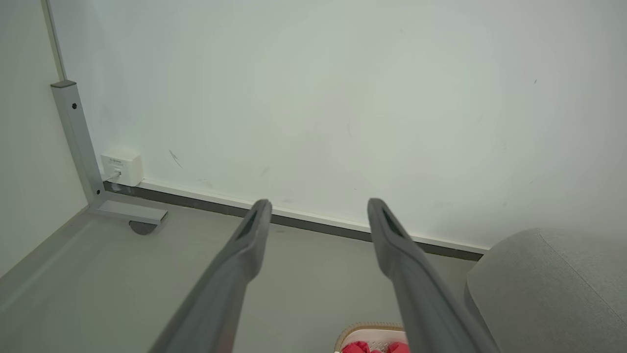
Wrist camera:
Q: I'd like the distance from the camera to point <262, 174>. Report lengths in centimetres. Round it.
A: 73 centimetres
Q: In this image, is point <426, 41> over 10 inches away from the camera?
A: yes
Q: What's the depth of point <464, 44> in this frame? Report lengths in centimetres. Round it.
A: 53 centimetres
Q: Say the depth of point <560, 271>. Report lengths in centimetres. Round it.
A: 44 centimetres
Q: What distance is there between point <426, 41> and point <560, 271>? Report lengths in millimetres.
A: 550 millimetres
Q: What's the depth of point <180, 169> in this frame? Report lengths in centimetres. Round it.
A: 73 centimetres
